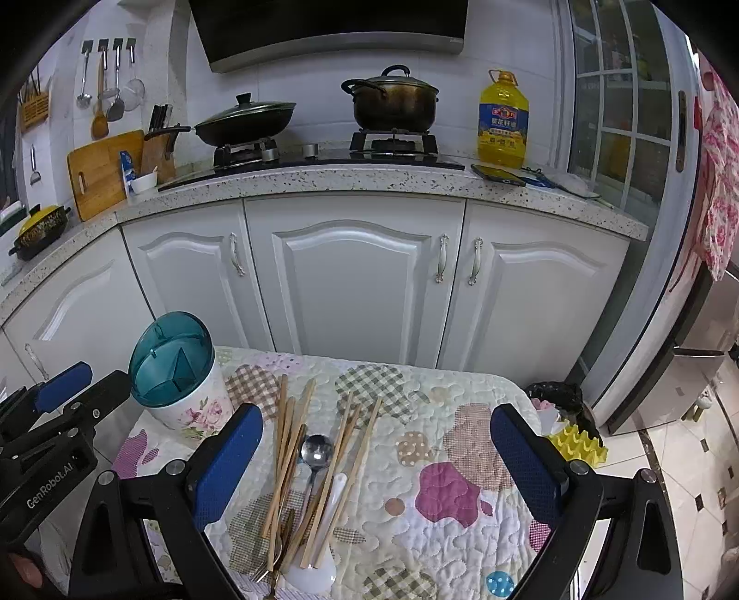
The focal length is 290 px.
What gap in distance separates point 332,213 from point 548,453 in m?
0.527

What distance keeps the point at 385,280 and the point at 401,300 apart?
2.36 inches

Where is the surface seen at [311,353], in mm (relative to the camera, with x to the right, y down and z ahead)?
(-165, 72, 763)

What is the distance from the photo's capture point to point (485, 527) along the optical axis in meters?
0.231

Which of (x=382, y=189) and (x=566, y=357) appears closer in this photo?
(x=382, y=189)

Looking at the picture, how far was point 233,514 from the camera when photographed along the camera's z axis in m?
0.239

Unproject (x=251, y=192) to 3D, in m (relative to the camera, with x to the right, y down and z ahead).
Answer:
(-0.231, -0.258, 0.466)

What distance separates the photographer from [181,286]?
2.144 feet

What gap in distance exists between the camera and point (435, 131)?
31.49 inches

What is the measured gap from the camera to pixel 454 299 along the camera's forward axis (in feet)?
2.003

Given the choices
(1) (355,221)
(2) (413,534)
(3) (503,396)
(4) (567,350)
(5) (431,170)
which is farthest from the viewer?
(4) (567,350)

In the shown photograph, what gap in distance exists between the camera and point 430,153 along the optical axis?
2.190 ft

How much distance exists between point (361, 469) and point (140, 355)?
0.304 meters

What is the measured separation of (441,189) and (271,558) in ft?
1.871

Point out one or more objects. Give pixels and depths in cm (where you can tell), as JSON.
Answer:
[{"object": "oil bottle", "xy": [502, 123], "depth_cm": 64.2}, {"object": "metal spoon", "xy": [317, 450], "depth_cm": 29.8}, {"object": "yellow egg tray", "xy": [578, 443], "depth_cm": 50.1}, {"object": "small quilted table", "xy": [462, 443], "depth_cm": 32.1}, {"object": "fridge", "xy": [668, 384]}, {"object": "wok", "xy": [245, 123], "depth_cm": 56.3}]

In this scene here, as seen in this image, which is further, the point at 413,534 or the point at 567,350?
the point at 567,350

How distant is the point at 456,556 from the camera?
0.210 metres

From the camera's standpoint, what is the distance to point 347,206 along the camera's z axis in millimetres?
499
